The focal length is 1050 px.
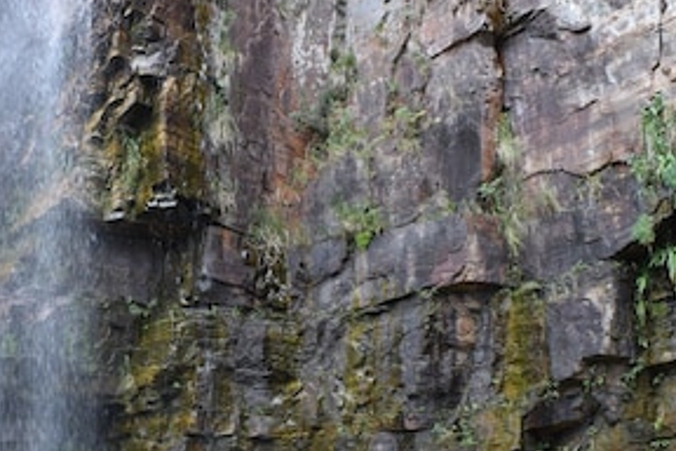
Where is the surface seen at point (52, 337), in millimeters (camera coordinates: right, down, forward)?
(-4016, 1571, 14472)

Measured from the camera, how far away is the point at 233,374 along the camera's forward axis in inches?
592

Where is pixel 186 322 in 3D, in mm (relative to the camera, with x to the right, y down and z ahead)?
(-2183, 1405, 14990)

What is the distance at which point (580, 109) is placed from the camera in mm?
14728

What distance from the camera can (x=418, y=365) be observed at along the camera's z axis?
14255 mm

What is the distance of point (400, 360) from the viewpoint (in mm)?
14498

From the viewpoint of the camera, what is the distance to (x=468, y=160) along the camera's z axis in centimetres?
1539

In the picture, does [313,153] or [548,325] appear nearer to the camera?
[548,325]

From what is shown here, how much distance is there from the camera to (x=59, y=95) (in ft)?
52.9

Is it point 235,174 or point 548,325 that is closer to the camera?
point 548,325

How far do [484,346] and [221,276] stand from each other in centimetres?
402

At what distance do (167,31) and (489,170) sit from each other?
527 centimetres

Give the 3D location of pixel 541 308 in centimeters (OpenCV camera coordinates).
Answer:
(259, 108, 1389)

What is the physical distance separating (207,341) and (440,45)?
5.80 meters

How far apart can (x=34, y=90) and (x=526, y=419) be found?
29.6 ft

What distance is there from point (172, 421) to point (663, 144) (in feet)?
24.2

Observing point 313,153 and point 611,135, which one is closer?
point 611,135

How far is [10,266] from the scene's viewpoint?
1509 cm

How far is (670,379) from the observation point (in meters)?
13.0

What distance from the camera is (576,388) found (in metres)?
13.3

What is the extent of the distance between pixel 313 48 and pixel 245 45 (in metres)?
1.56
